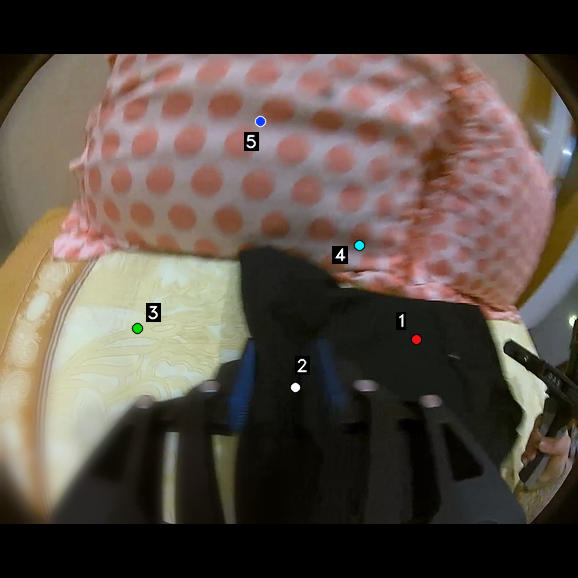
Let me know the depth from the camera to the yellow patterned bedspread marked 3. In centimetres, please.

14.8 cm

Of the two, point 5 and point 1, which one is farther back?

point 1

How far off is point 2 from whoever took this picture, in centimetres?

12.2 cm

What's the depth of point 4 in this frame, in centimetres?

22.3 cm

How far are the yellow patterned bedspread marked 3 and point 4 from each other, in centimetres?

22.5 cm

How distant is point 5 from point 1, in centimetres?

23.3 cm

